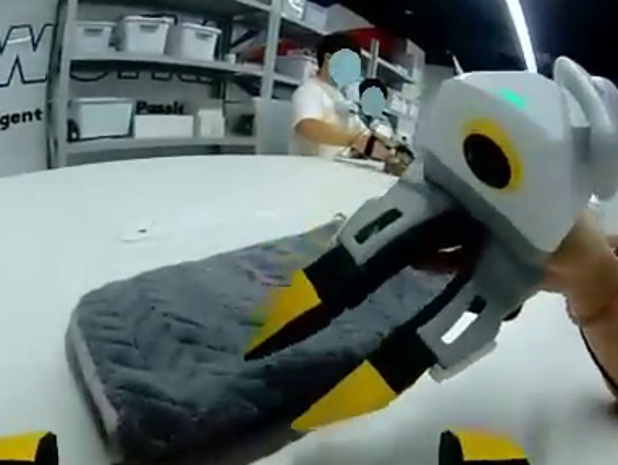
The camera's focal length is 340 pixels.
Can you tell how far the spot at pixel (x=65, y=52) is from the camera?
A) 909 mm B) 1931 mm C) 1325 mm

C)

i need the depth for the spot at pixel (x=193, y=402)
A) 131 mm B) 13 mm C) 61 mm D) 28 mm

A)

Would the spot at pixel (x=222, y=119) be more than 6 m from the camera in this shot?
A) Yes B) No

B)

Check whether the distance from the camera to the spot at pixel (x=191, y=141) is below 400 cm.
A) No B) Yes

B)

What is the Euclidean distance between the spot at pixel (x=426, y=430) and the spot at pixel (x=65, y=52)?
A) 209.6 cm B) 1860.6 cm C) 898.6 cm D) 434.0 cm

A)

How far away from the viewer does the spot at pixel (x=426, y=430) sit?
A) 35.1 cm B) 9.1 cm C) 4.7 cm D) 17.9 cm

D)

